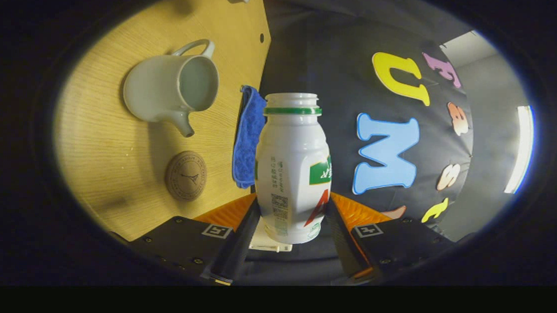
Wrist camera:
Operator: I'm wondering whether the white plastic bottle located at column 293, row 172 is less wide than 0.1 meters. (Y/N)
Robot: Y
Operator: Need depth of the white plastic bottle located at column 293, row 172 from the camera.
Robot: 10.0 centimeters
